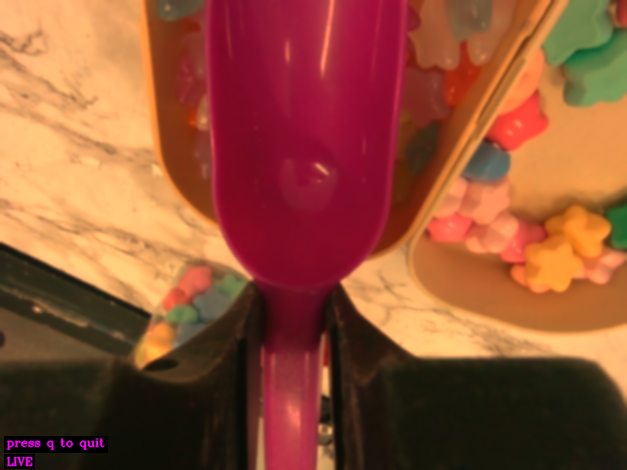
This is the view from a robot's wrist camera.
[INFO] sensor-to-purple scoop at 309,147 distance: 5.2 inches.
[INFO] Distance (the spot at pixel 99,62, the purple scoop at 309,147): 4.4 inches.
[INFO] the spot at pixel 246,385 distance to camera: 3.6 inches.
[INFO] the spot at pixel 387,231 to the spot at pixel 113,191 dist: 6.8 inches.
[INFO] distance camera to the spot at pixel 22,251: 12.3 inches.
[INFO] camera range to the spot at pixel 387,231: 6.2 inches.
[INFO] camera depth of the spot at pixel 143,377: 1.6 inches.
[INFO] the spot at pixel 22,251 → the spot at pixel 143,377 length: 13.9 inches.
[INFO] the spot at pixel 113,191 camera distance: 9.2 inches.
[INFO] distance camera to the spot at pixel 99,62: 6.7 inches.
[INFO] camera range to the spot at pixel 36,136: 8.4 inches.
